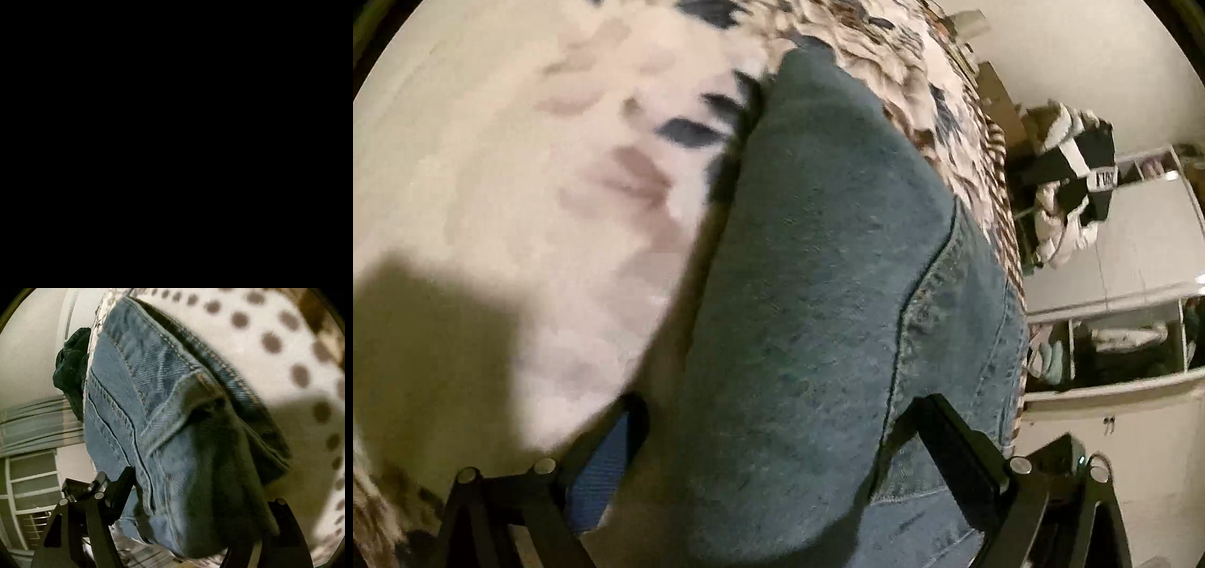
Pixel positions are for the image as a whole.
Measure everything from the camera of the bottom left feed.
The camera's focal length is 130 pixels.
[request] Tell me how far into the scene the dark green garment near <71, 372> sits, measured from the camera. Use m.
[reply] 0.97
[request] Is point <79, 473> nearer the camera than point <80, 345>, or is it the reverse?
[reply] point <80, 345>
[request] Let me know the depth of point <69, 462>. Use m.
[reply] 1.62
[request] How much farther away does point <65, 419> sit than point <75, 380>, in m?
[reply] 0.78
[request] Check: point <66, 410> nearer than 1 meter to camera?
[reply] no
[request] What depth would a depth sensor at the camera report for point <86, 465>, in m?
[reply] 1.78
